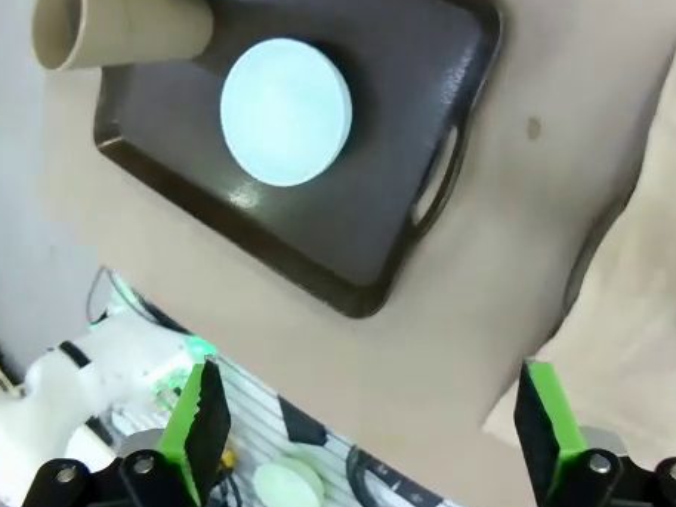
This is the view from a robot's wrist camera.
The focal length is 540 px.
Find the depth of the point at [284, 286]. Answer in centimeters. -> 52.1cm
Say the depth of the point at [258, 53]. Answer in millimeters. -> 398mm
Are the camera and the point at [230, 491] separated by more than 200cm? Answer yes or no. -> no
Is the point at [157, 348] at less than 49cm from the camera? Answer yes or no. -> no
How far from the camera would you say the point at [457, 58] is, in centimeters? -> 38.0cm
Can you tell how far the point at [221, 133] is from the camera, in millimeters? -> 505mm
